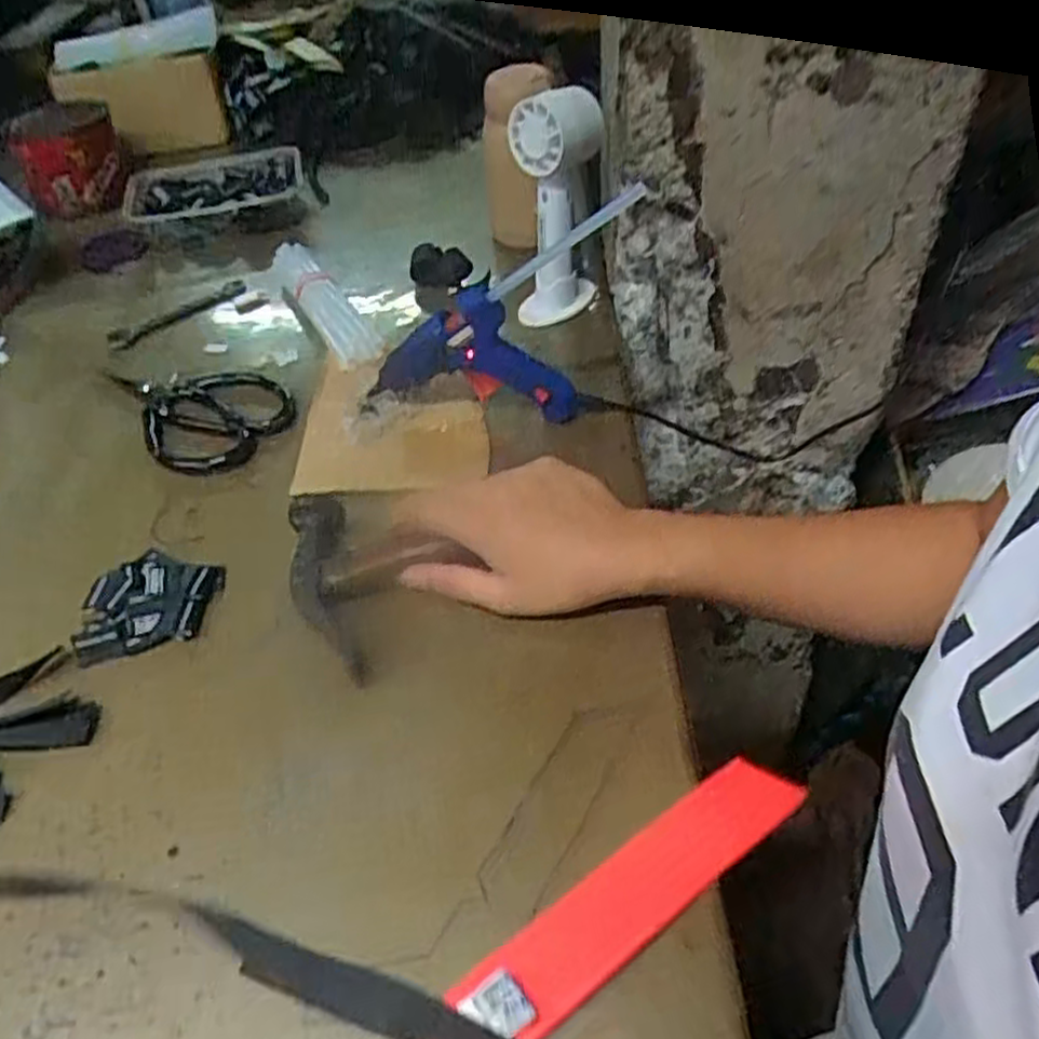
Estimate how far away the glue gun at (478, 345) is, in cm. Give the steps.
Edge pixels: (378, 373), (583, 400)
Physical span across the view ≈ 13.7 cm
Span in pixels = √((583 - 378)² + (400 - 373)²) = 207 px
Focal length ≈ 830 px
Depth = focal length · physical span / span in pixels = 830 · 13.7 / 207 = 54.9 cm
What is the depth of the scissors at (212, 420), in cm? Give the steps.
Edge pixels: (106, 375), (297, 414)
Physical span across the view ≈ 14.2 cm
Span in pixels = √((297 - 106)² + (414 - 375)²) = 195 px
Depth = focal length · physical span / span in pixels = 830 · 14.2 / 195 = 60.4 cm
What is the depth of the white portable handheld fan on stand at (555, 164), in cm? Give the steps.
Edge pixels: (555, 87), (555, 324)
Physical span across the view ≈ 17.7 cm
Span in pixels = 324 - 87 = 237 px
Depth = focal length · physical span / span in pixels = 830 · 17.7 / 237 = 62.0 cm
